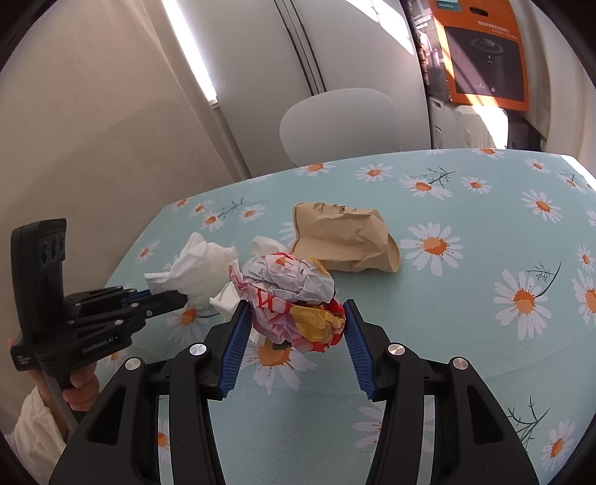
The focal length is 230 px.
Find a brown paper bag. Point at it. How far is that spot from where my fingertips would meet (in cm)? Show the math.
Where the fingertips would meet: pixel (294, 312), depth: about 12.9 cm
Brown paper bag: pixel (343, 239), depth: about 17.0 cm
Ahead = object depth - fingertip depth = 17.0 - 12.9 = 4.1 cm
Right of the fingertips: about 3.7 cm
Down from the fingertips: about -4.4 cm
Straight-line distance = sqrt(ahead^2 + right^2 + down^2) = sqrt(4.1^2 + 3.7^2 + (-4.4)^2) = 7.1 cm
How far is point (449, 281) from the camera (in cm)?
14.7
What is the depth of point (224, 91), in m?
0.908
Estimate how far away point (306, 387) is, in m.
0.132
